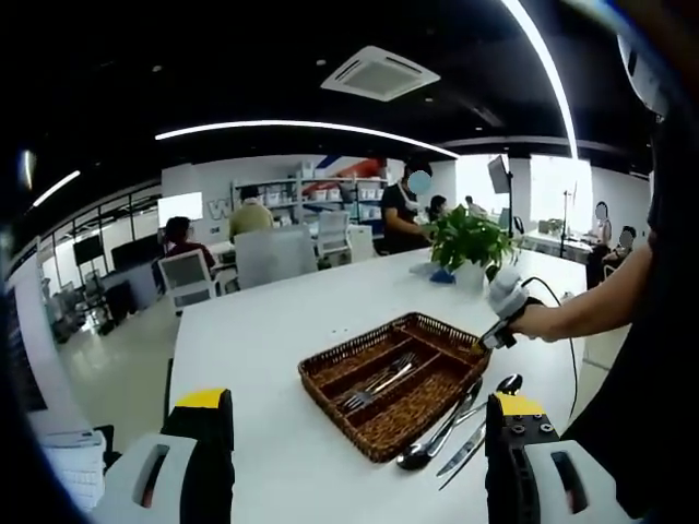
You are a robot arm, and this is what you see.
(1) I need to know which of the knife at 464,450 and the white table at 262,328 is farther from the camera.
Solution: the white table
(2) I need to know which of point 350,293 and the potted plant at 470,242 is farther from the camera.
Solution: point 350,293
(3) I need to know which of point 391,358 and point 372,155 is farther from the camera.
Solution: point 372,155
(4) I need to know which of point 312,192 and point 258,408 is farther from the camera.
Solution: point 312,192
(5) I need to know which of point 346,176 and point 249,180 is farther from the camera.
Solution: point 346,176
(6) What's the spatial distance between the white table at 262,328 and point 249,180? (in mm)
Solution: 4147 mm
